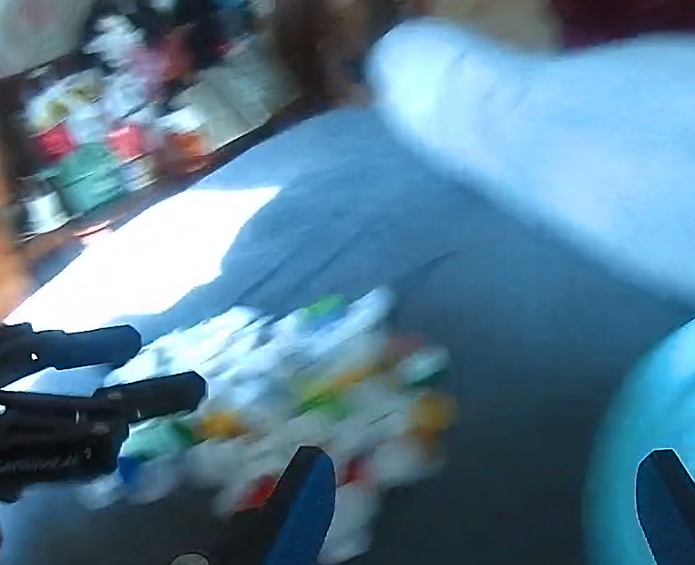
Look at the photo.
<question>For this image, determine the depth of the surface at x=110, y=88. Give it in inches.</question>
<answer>That's 68.0 inches.</answer>
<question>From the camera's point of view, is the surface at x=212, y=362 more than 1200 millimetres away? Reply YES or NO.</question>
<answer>NO</answer>
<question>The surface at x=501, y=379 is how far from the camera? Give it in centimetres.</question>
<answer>It's roughly 45.2 centimetres from the lens.</answer>
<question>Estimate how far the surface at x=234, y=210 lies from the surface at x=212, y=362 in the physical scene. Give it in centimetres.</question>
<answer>That's roughly 50.2 centimetres.</answer>
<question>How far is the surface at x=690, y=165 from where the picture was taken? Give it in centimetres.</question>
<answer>61.3 centimetres, roughly.</answer>
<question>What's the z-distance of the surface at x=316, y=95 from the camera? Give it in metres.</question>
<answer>Close to 2.864 metres.</answer>
